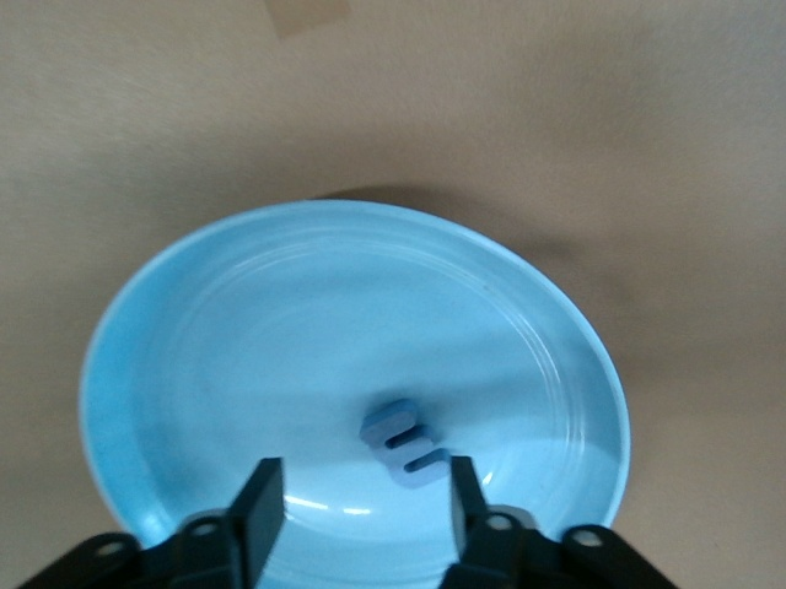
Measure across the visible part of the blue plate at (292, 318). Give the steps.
True size ≈ 18.5 cm
Opposite edges: (81, 395), (623, 395)
Size in the image = 623 − 81 = 542 px
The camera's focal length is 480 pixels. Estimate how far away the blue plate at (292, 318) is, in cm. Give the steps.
Distance from the camera = focal length × true size ÷ size in the image = 480 × 18.5 ÷ 542 = 16.4 cm
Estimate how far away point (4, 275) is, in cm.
17.9
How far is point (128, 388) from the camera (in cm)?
17.4
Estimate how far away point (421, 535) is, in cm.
20.8
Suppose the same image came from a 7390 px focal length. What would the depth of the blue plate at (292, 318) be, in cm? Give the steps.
Distance from the camera = focal length × true size ÷ size in the image = 7390 × 18.5 ÷ 542 = 252.2 cm
